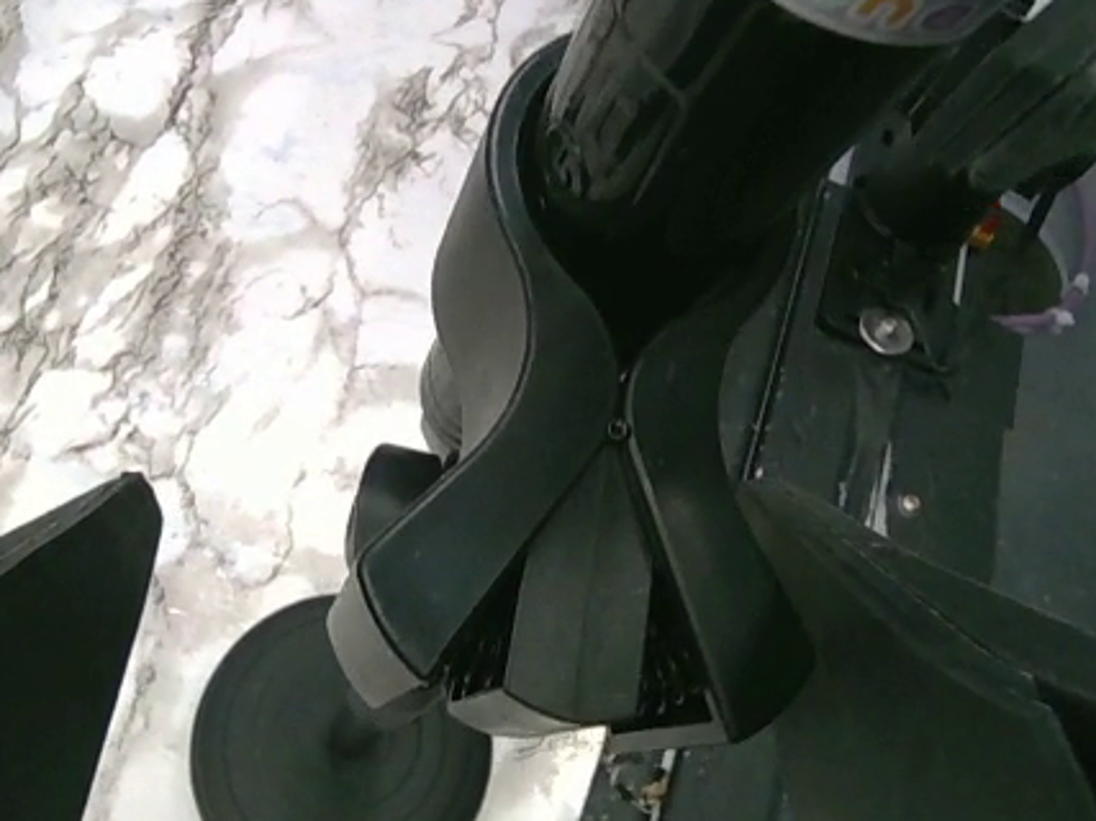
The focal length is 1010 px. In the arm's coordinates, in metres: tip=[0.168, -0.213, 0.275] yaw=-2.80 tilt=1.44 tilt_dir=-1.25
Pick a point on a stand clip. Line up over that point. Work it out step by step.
Stand clip: at (553, 401)
Spot straight below the gripper: (451, 510)
Error right in the picture ≈ 0.008 m
Error up in the picture ≈ 0.001 m
Picture right, in the arm's axes = (cos(yaw), sin(yaw)) = (cos(-2.80), sin(-2.80)) = (-0.942, -0.335)
Picture up, in the arm's axes = (-sin(yaw), cos(yaw)) = (0.335, -0.942)
Move = error right * picture right + error up * picture up = 0.008 * (-0.942, -0.335) + 0.001 * (0.335, -0.942) = (-0.007, -0.004) m
New position = tip + move = (0.168, -0.213) + (-0.007, -0.004) = (0.161, -0.217) m
Length of the move = sqrt((-0.007)^2 + (-0.004)^2) = 0.008 m
Lined up before the move (within 0.02 m)? 0.008 < 0.02, so yes
